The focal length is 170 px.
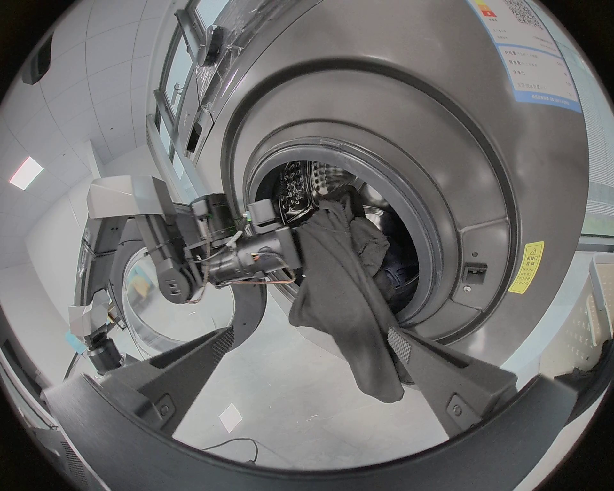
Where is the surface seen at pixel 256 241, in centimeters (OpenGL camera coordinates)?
(-5.9, 0.3, -18.7)

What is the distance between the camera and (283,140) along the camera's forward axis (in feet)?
0.54

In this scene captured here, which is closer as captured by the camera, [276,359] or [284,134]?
[284,134]

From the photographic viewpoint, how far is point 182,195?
258.9 cm

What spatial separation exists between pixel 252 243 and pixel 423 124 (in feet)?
0.64

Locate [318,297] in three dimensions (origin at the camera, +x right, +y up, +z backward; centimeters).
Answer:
(1.4, -6.8, -20.7)

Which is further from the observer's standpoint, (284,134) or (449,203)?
(284,134)

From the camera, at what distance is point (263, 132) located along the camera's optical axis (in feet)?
0.57

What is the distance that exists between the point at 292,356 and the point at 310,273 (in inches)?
22.15

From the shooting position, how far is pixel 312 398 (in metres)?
0.42

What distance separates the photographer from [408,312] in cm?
19.2

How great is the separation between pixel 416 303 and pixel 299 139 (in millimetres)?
228

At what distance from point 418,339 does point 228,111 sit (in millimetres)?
297

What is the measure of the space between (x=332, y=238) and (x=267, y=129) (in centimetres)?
15.3

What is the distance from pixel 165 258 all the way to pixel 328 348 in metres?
0.55

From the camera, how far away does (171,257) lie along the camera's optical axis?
0.18m

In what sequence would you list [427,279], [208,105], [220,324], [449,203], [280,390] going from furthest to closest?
[280,390]
[220,324]
[208,105]
[427,279]
[449,203]

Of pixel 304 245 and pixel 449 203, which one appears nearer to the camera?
pixel 449 203

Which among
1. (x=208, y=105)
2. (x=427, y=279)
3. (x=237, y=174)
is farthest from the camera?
(x=237, y=174)

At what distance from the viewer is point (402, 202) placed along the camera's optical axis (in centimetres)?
12.5

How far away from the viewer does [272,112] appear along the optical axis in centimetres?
14.7

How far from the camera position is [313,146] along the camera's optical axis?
145 millimetres

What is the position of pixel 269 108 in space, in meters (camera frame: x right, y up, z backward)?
(-0.041, 0.147, -0.146)
